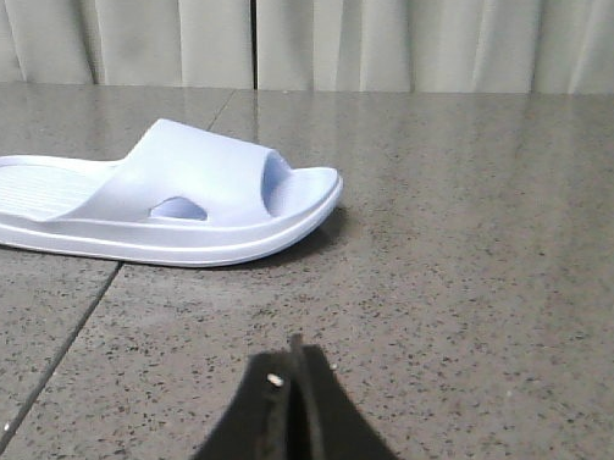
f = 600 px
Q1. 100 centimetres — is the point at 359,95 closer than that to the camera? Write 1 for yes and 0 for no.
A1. 1

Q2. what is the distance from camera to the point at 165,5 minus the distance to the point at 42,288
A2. Looks like 40.3 centimetres.

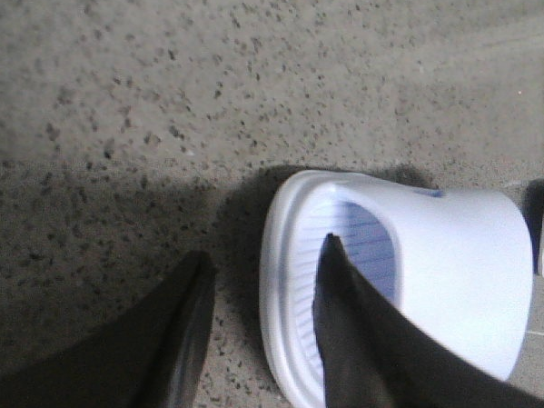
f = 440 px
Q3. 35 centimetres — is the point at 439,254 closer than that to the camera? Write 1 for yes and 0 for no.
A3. 1

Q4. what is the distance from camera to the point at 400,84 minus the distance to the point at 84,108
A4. Looks like 11.5 centimetres.

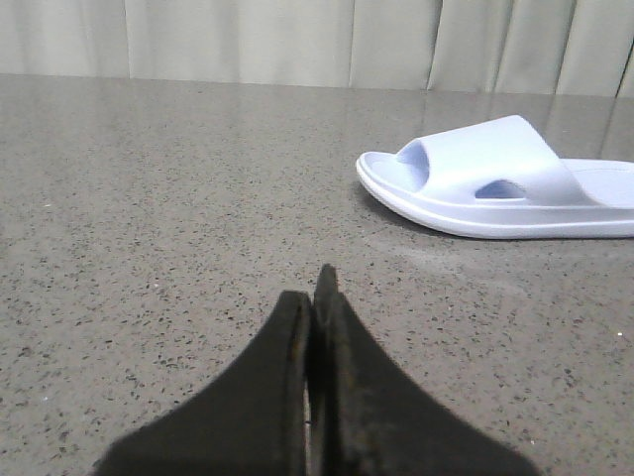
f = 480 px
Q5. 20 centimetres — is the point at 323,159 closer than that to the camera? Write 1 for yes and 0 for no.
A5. 0

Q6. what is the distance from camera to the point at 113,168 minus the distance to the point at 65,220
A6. Looks like 8.6 centimetres.

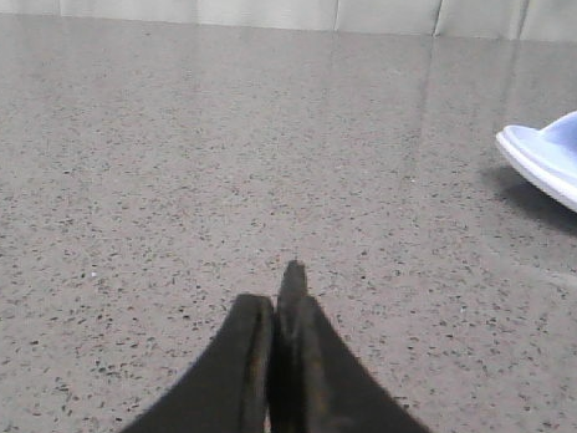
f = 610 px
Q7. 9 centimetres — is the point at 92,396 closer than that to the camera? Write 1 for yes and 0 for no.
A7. 0

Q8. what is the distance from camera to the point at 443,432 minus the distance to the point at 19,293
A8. Looks like -5.1 centimetres.

